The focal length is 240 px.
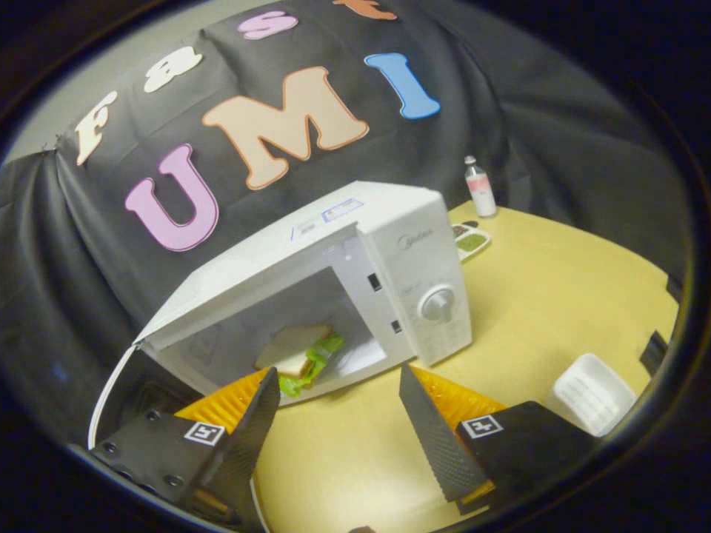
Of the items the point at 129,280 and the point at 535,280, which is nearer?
the point at 535,280

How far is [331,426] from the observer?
276 mm

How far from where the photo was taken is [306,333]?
37.2 centimetres

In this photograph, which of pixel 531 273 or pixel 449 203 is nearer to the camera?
pixel 531 273

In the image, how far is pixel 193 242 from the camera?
0.52 meters

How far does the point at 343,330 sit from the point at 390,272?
23.4cm

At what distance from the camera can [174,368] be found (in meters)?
0.23

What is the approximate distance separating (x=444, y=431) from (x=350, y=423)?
0.909 feet

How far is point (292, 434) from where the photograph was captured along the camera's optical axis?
0.905ft

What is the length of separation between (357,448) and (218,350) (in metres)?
0.31

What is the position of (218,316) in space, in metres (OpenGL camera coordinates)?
(-0.149, -0.062, -0.226)

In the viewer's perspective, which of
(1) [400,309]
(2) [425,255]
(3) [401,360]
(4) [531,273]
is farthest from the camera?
(4) [531,273]

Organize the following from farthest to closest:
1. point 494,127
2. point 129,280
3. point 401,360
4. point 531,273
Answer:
point 494,127
point 129,280
point 531,273
point 401,360

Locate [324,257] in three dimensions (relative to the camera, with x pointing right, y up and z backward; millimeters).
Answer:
(-29, 10, -225)

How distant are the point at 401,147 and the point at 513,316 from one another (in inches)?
21.77

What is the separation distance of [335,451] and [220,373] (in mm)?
236

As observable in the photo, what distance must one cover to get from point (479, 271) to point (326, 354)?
350 mm

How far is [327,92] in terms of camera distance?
1.509 feet

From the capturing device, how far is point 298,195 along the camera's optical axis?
572 millimetres

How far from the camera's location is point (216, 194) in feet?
1.65

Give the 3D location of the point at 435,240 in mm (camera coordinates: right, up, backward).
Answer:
(75, 28, -215)

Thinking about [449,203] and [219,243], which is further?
[449,203]

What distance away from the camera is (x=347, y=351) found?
1.168 ft
